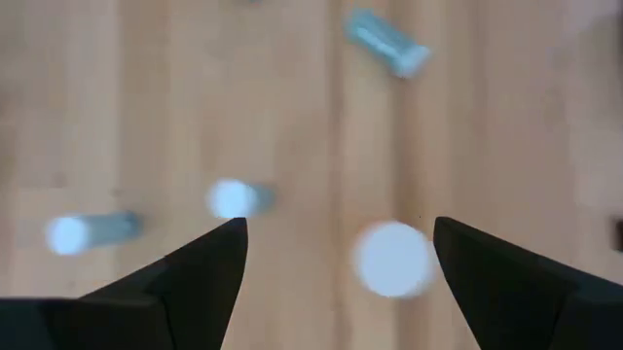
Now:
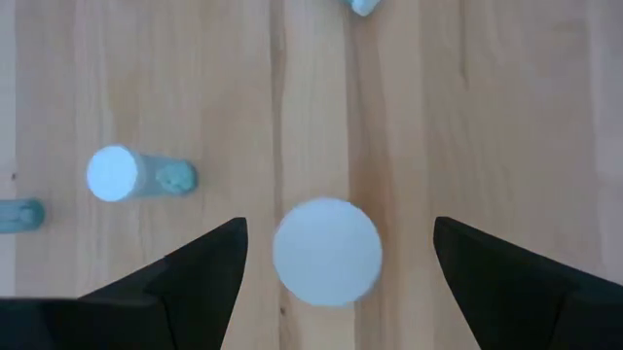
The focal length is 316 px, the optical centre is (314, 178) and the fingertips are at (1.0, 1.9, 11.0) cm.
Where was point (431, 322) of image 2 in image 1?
[456, 318]
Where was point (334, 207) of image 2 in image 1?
[403, 231]
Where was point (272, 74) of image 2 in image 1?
[332, 121]
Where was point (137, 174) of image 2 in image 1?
[244, 198]
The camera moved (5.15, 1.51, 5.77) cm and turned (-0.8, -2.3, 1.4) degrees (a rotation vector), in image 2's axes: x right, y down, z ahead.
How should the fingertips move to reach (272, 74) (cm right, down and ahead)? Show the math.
Match in image 1: (332, 121)
Lens distortion: small
Corrected for the turn = (332, 121) rotated by (0.8, 2.3, -1.4) degrees = (343, 116)
Parallax in x = 343 - 272 = 71 px
Pixels from centre = 343 - 314 = 29 px
Depth = (focal length · move right - pixels from centre · move ahead) / parallax = (316 · 5.15 - 29 · 5.77) / 71 = (1627.4 - 167.33) / 71 = 1460.07 / 71 = 20.6 cm
Right of the camera = (x - centre x) · depth / focal length = (272 - 314) · 20.6 / 316 = -2.7 cm
Down from the camera = (y - centre y) · depth / focal length = (74 - 178) · 20.6 / 316 = -6.8 cm
From the fingertips = (right, down, depth) - fingertips = (-2.7, -6.8, 20.6) - (1.0, 1.9, 11.0) = (-3.7, -8.7, 9.6) cm
Would the fingertips close on that exact spot? no
